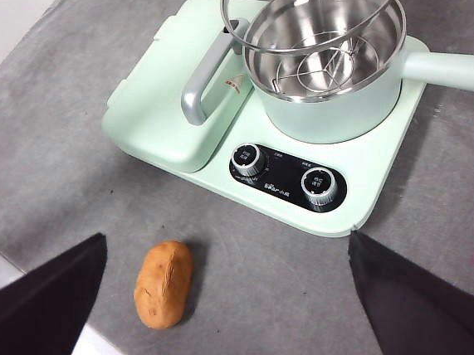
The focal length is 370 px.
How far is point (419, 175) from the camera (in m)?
0.410
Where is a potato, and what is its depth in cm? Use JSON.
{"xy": [164, 284], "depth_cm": 39.8}
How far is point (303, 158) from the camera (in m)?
0.406
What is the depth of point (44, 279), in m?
0.090
